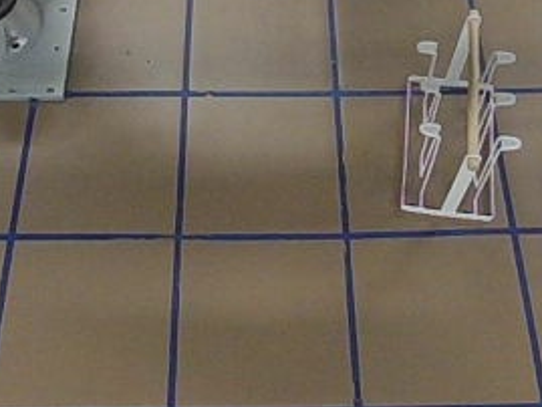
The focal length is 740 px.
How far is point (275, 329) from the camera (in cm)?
99.8
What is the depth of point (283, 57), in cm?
121.7
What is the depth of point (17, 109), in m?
1.167
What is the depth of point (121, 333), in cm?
99.5
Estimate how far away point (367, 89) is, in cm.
118.0
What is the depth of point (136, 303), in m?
1.016
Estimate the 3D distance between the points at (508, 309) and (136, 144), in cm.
58.6
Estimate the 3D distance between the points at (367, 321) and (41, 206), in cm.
49.4
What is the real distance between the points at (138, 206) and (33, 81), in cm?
27.9
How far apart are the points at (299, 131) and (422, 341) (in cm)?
35.6
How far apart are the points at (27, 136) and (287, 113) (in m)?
0.403
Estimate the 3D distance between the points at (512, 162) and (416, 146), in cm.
14.5
